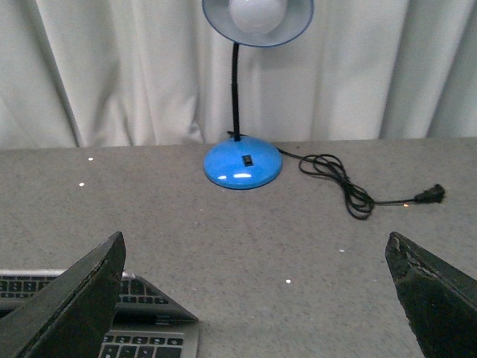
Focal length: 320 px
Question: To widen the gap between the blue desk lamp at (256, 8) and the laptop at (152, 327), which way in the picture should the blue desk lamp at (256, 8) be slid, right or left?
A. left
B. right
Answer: B

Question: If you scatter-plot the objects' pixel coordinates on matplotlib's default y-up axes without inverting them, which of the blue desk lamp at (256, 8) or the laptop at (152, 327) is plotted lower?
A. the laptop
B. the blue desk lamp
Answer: B

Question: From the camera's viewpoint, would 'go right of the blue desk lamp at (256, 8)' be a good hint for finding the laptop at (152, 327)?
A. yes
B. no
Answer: B

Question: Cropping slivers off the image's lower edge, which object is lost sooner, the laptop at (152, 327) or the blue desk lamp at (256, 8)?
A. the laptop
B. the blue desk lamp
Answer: A

